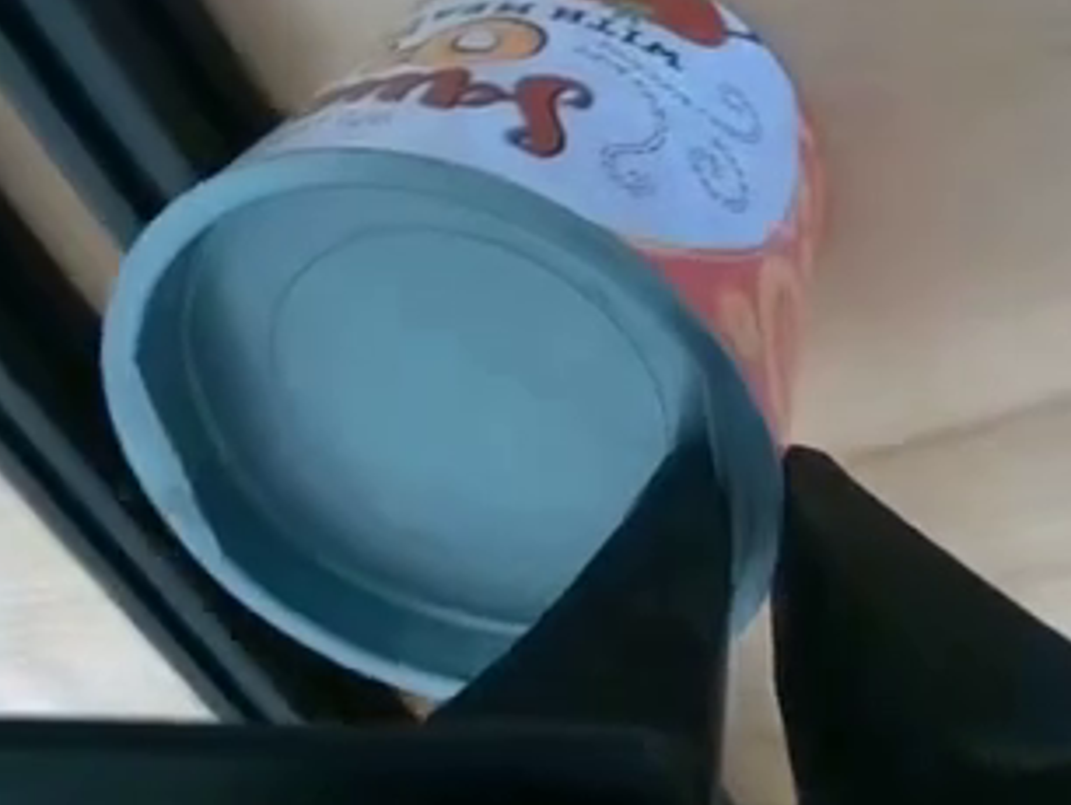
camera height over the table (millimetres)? 129 mm.
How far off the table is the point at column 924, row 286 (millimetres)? 0 mm.
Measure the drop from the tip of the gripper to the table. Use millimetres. 47 mm.
